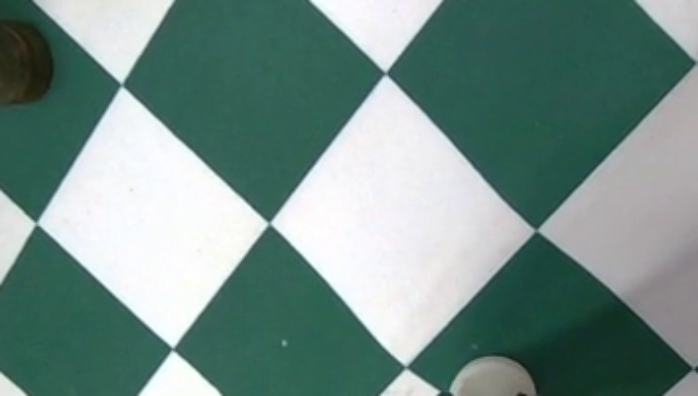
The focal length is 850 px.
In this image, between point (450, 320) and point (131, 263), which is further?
point (131, 263)

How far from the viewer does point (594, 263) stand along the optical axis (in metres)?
0.140

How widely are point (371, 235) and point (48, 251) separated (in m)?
0.072

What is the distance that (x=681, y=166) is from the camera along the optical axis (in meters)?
0.131

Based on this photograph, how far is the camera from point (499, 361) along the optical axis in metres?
0.149

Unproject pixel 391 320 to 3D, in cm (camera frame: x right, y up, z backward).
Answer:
(0.8, -2.3, -15.8)

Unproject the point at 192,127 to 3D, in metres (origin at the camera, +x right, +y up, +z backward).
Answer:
(-0.027, 0.012, -0.167)

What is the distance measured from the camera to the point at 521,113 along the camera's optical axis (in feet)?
0.459

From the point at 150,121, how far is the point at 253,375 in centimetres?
5.2

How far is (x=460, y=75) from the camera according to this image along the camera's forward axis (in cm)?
14.3

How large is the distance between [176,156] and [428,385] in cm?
6.4

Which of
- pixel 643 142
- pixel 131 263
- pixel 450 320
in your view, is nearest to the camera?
pixel 643 142

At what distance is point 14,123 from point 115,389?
5.7 centimetres

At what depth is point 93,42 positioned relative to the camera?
0.564 ft

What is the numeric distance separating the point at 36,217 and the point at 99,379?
0.117 feet

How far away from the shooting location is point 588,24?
13.3cm

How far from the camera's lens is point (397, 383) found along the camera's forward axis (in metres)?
0.161

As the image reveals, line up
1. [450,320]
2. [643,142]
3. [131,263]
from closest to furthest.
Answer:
1. [643,142]
2. [450,320]
3. [131,263]

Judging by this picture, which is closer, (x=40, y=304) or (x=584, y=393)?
(x=584, y=393)

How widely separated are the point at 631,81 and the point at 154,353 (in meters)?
0.111

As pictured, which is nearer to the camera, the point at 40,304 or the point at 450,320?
the point at 450,320

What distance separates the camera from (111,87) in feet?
0.566

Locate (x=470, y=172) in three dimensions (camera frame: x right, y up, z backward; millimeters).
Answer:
(21, 4, -146)
